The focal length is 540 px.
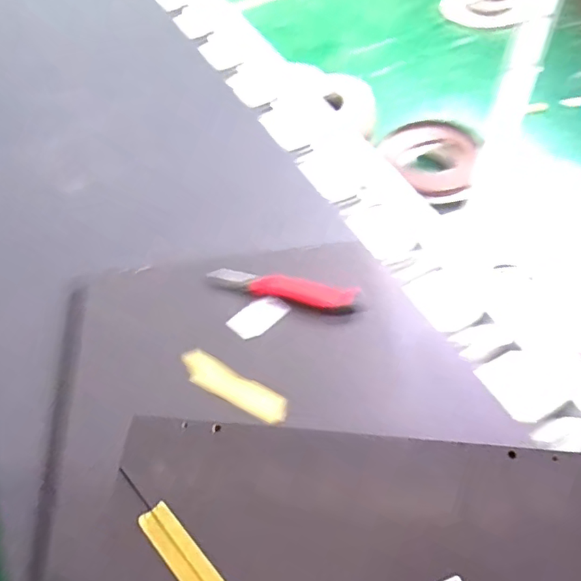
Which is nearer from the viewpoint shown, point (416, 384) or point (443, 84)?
point (416, 384)

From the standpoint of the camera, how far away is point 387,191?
986 millimetres

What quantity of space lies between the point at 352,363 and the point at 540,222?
4.539ft

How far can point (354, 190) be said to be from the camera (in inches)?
38.28

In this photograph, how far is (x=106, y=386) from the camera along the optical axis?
0.681 metres

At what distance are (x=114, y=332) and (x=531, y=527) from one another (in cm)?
53.7

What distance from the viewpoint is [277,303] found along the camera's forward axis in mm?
750

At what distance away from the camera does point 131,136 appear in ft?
3.187

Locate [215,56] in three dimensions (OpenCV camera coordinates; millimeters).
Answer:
(-174, -539, 1240)

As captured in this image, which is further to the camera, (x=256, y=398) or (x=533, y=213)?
(x=533, y=213)

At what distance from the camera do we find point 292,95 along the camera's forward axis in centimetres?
120.5

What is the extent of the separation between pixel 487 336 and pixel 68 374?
58.2 centimetres

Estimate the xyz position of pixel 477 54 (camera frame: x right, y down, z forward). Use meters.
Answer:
(0.832, -1.050, 2.392)

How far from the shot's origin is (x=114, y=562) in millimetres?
458

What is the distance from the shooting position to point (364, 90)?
2001mm

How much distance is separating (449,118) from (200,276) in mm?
2075

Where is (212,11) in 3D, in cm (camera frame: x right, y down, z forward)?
(-20.9, -74.6, 143.8)

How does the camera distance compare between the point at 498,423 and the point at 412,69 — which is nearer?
the point at 498,423

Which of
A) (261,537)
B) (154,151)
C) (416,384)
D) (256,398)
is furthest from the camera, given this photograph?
(154,151)

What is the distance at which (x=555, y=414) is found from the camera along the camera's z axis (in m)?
0.718

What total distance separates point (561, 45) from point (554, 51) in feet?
0.239

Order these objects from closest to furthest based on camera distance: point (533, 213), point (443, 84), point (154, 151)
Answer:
point (154, 151), point (533, 213), point (443, 84)

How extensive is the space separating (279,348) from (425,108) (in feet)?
6.955
